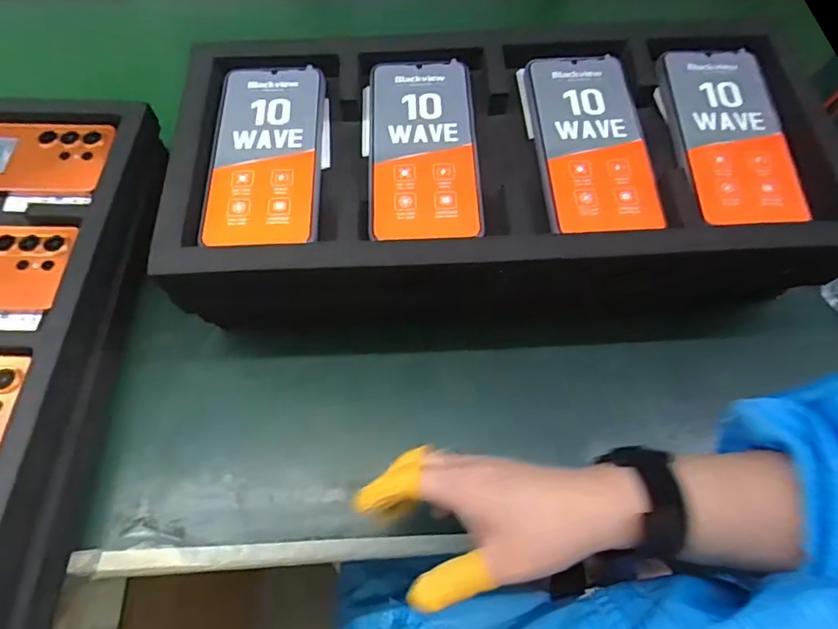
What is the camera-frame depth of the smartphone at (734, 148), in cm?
39.7
